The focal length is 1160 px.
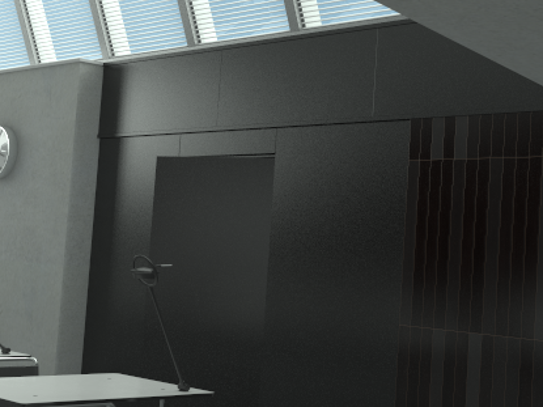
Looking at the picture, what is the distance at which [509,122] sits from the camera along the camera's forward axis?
5.73 meters

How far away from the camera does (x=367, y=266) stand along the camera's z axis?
6.38 meters

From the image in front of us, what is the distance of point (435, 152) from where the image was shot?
6063 millimetres

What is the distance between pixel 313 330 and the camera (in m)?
6.65

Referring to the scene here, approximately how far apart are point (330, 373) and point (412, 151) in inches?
53.1

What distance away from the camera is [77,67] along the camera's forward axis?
8305 mm

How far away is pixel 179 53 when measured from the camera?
7.75 m

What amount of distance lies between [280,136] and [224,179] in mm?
501

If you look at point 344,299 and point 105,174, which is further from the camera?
point 105,174

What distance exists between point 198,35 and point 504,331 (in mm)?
3096

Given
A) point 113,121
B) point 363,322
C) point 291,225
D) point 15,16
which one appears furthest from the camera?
point 15,16

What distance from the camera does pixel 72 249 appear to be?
8.25m

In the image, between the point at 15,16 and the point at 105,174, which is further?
the point at 15,16

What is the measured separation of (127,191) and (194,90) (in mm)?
949

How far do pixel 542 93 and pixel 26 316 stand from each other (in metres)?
4.45

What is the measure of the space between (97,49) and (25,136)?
0.88 m

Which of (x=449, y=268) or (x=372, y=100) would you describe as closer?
(x=449, y=268)

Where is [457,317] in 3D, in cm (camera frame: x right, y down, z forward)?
(94, 57, 588)

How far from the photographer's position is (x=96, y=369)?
8.19 metres

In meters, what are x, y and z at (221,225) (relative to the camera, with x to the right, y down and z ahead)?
(-0.31, 0.14, 7.22)

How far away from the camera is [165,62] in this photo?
310 inches

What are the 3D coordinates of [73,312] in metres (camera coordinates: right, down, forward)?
(-1.40, 0.77, 8.27)

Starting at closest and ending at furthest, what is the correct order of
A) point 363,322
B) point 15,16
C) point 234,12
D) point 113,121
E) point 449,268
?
point 449,268 < point 363,322 < point 234,12 < point 113,121 < point 15,16
